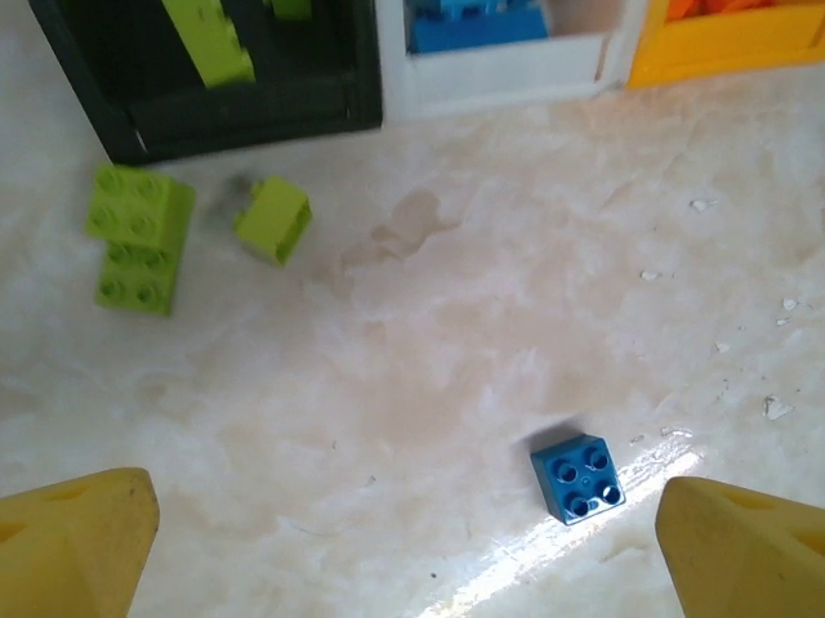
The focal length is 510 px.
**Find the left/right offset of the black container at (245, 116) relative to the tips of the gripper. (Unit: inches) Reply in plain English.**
For the black container at (245, 116): 2.8 in left.

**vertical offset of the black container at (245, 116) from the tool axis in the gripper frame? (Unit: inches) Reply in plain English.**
Move 2.1 in up.

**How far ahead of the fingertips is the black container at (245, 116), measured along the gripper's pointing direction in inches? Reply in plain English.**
6.5 in.

